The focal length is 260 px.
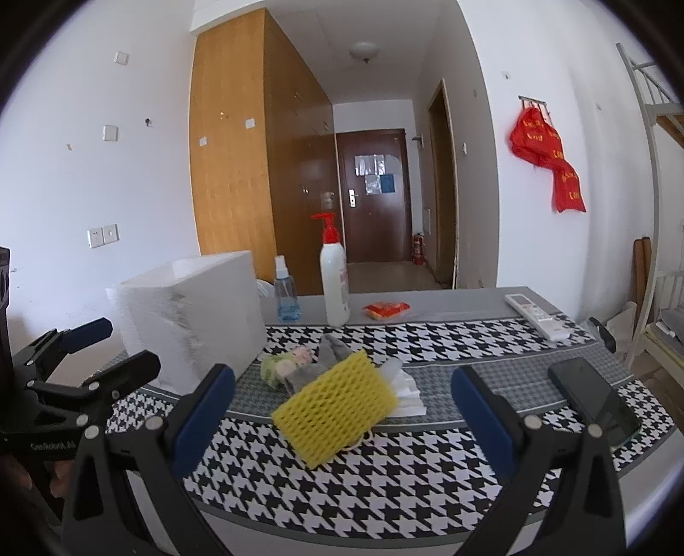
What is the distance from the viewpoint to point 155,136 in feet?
3.375

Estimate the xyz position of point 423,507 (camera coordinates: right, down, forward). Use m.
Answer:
(0.064, 0.171, 0.146)

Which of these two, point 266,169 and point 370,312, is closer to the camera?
point 370,312

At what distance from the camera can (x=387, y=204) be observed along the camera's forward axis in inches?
144.69

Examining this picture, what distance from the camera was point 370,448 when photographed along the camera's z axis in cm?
21.6

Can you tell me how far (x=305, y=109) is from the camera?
6.554 feet

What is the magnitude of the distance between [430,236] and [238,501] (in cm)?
329.9

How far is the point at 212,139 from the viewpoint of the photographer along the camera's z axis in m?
1.317

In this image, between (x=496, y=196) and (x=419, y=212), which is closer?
(x=496, y=196)

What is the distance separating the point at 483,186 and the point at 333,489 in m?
1.626

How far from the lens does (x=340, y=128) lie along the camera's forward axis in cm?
337.5

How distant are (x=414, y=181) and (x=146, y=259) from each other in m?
3.493

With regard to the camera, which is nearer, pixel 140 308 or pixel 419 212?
pixel 140 308

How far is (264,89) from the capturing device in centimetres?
118.6

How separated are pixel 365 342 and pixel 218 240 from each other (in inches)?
58.28

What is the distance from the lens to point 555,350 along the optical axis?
0.299 meters

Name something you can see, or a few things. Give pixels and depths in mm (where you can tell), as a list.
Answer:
- black phone (594, 398)
- gray glove (331, 355): 291 mm
- big white box (193, 317): 251 mm
- little green squishy toy (278, 366): 304 mm
- yellow sponge (338, 404): 223 mm
- counter (428, 505): 147 mm

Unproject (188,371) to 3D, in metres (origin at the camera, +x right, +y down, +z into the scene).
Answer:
(-0.182, 0.095, 0.262)
